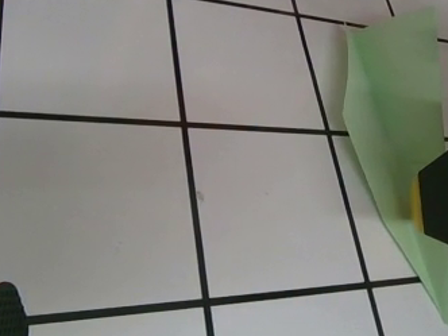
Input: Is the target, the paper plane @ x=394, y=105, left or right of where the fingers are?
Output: right
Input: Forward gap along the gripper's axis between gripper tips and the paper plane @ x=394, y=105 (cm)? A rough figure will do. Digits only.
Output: 29
